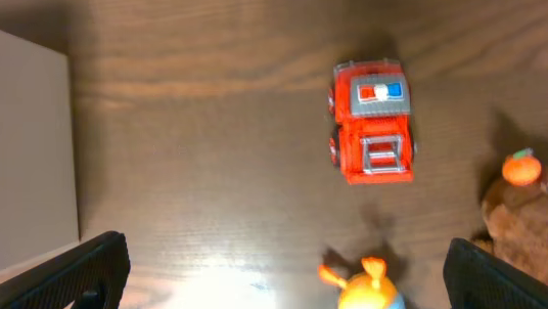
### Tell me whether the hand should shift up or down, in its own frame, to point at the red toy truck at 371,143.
down

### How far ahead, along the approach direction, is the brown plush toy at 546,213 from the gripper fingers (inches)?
5 in

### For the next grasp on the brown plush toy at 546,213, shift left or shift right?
right

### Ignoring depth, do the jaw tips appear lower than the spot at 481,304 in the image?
no

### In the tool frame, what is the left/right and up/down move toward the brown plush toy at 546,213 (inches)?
right 7 in; down 3 in

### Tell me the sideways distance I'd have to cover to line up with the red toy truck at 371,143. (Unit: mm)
right 66 mm

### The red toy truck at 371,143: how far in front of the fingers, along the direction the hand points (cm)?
15 cm

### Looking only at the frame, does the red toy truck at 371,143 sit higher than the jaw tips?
yes

